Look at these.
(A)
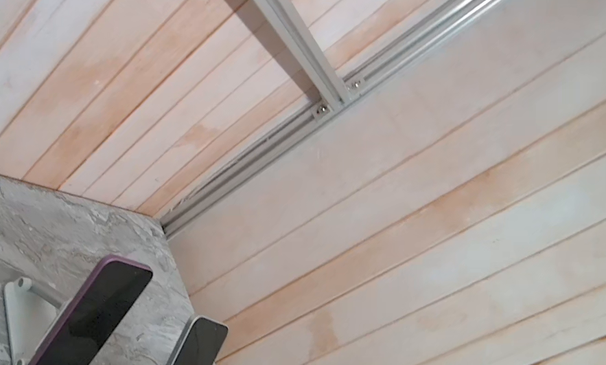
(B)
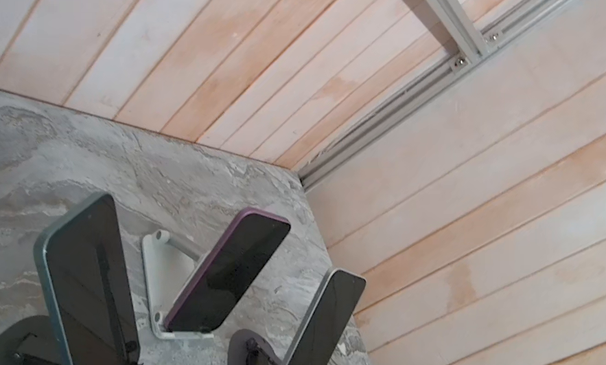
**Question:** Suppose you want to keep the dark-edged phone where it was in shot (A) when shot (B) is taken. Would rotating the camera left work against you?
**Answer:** Yes

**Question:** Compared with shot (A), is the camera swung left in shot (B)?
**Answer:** Yes

